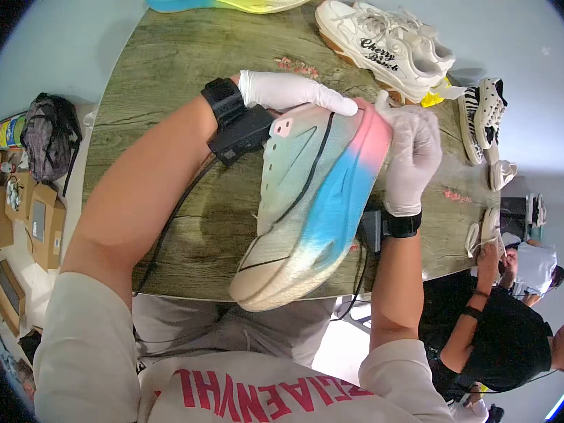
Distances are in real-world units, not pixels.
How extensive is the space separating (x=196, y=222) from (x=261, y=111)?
15.6 cm

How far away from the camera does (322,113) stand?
20.9 centimetres

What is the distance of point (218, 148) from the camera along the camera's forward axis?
0.712 feet

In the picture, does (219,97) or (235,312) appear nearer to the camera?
(219,97)

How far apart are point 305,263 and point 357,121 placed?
16.8 cm

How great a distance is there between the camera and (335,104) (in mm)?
199

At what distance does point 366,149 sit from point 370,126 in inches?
1.15

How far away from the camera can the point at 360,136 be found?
0.220 meters

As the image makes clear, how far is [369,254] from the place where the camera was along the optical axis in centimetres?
31.6

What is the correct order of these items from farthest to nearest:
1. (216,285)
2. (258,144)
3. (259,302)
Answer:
(216,285) > (258,144) > (259,302)

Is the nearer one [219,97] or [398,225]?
[219,97]

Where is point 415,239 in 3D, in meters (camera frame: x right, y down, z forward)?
(0.204, 0.044, 0.285)

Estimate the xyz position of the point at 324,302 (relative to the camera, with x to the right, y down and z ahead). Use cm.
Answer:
(8.9, 19.7, 43.2)

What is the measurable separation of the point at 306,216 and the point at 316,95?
0.124 meters

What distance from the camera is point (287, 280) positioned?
0.596 feet

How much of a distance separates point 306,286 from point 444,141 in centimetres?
47.9

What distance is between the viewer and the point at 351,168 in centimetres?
21.8

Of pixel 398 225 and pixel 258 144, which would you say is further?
pixel 398 225

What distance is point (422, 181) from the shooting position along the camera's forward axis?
233 mm

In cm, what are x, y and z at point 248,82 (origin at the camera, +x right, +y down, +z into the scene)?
(-3.7, -13.8, 20.2)

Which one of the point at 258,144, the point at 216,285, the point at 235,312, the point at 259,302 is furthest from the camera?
the point at 235,312

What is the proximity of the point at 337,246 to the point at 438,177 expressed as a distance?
0.363 metres

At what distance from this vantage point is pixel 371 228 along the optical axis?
29.4 centimetres
